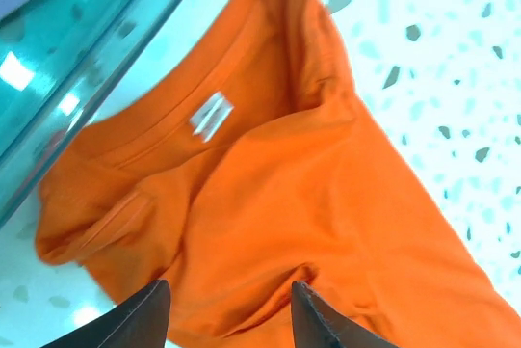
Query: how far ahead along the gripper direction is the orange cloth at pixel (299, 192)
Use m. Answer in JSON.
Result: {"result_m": 0.111}
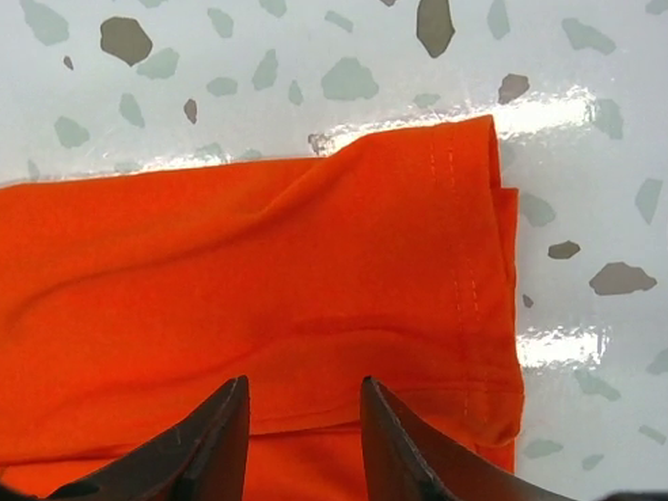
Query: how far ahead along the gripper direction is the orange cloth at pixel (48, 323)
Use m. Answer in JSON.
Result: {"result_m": 0.060}
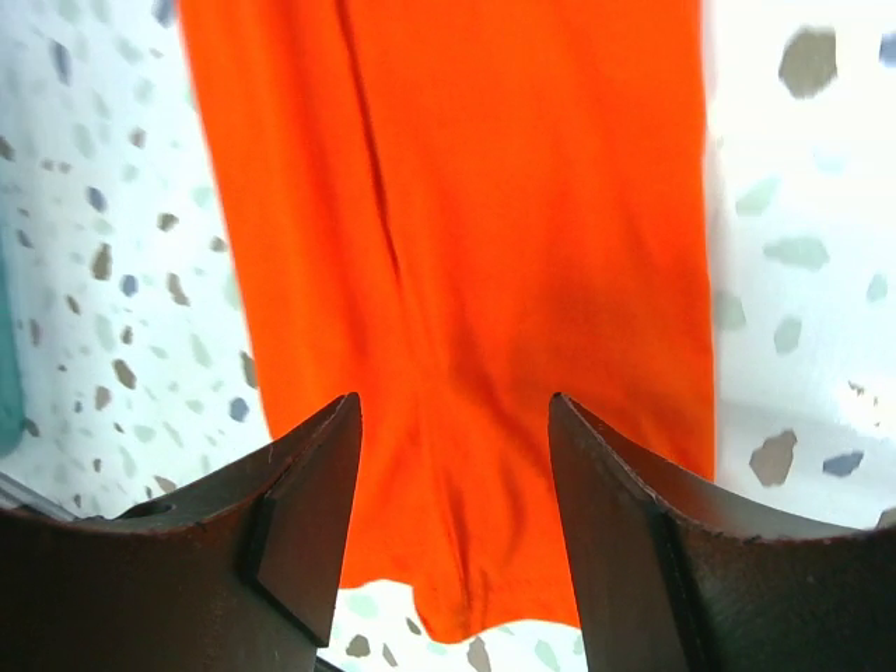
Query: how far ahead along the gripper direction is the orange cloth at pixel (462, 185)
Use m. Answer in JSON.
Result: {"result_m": 0.087}
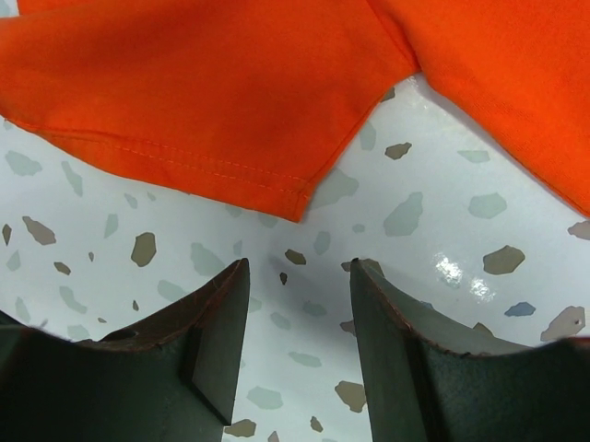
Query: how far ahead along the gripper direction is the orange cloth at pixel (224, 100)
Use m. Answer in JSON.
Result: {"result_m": 0.054}
